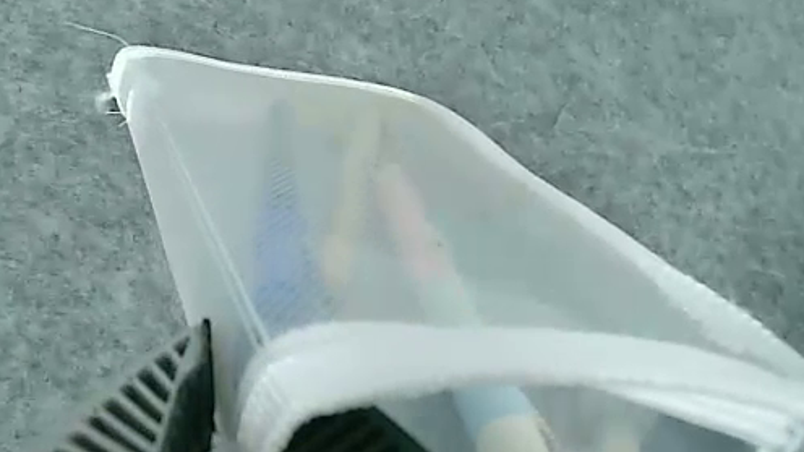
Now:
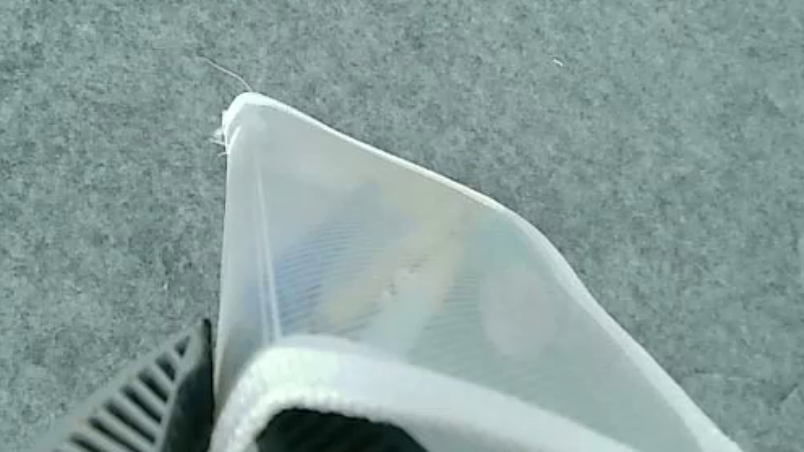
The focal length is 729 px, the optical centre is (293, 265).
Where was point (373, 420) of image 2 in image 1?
moved
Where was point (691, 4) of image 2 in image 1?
out of view
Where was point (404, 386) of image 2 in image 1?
moved
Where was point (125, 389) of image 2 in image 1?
on the gripper
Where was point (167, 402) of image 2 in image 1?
on the gripper
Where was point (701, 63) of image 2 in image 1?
out of view
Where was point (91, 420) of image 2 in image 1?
on the gripper
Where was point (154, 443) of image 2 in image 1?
on the gripper
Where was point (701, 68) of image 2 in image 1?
out of view
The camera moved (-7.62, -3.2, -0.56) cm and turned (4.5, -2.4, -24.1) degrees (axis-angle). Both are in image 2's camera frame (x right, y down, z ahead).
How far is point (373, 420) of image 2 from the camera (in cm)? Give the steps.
Same point in image 1: it moved, so can't triangulate
Estimated depth ≈ 10.0 cm
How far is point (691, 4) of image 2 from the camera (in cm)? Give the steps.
Same point in image 1: out of view, so can't triangulate
Estimated depth ≈ 32.3 cm
